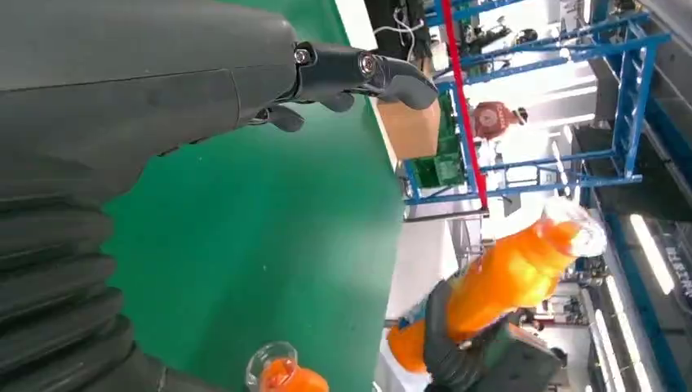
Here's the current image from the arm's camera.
### How far from the camera would you say point (124, 263) is? In meters, please. Tell me briefly.
Maybe 0.285 m.

